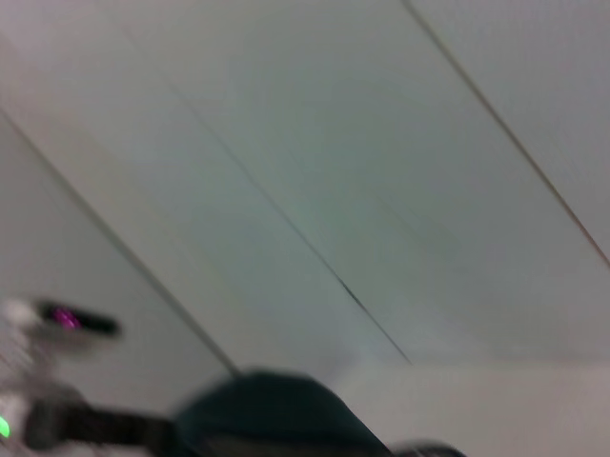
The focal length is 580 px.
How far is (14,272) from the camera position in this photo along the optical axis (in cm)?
128.6

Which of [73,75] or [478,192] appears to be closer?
[478,192]

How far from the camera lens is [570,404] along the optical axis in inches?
21.10

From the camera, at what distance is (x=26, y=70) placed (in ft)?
3.284

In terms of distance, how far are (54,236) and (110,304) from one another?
0.647ft

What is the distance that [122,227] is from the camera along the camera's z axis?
1.245 m

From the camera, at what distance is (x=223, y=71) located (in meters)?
0.615

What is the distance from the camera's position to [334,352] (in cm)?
94.0

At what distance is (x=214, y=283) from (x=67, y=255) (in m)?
0.444

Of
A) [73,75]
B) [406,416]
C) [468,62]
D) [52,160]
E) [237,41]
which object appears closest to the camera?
[468,62]

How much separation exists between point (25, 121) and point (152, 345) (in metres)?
0.569

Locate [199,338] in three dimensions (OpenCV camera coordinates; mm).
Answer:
(-272, 263, 1411)

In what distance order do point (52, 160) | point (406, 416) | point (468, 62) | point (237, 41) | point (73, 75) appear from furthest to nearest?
point (52, 160)
point (73, 75)
point (406, 416)
point (237, 41)
point (468, 62)

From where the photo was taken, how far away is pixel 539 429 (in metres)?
0.534

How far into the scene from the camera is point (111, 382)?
1.334 metres

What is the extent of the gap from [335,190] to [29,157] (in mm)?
974

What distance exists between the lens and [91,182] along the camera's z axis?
118.6 cm

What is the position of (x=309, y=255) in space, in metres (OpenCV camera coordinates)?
(-0.003, 0.033, 0.769)

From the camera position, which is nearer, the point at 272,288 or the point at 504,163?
the point at 504,163

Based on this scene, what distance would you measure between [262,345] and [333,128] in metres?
0.687

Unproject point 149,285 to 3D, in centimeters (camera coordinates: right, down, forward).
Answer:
(-38.8, 13.0, 138.5)

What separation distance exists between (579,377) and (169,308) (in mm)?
1030
